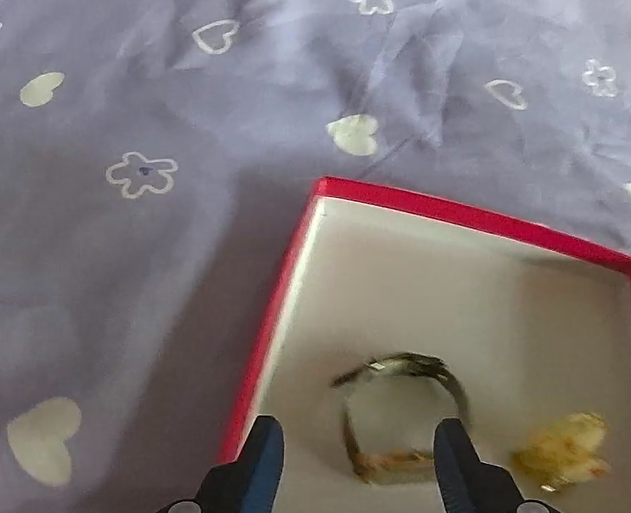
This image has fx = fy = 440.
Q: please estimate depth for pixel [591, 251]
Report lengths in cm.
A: The camera is 23.3 cm from pixel [591, 251].
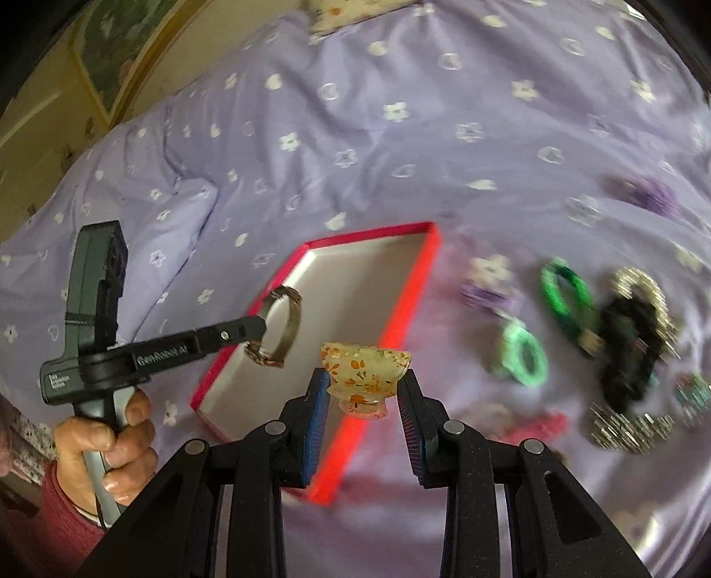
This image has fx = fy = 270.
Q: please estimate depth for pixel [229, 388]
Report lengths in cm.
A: The camera is 29.2 cm from pixel [229, 388].
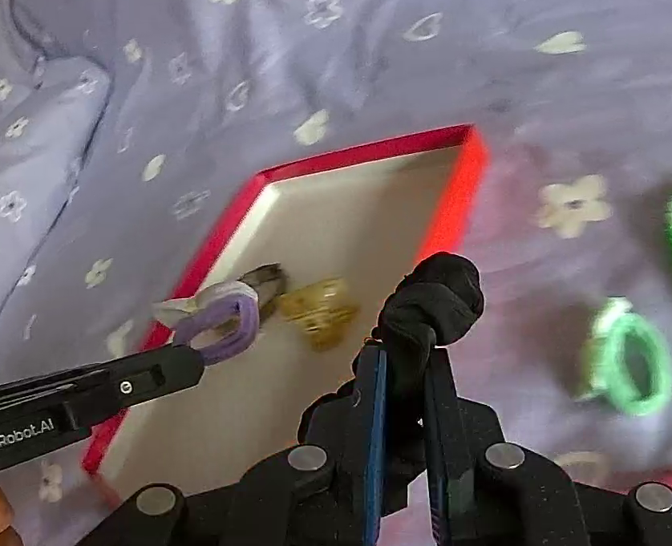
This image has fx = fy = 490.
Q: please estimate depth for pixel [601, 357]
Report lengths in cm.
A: The camera is 17.0 cm from pixel [601, 357].
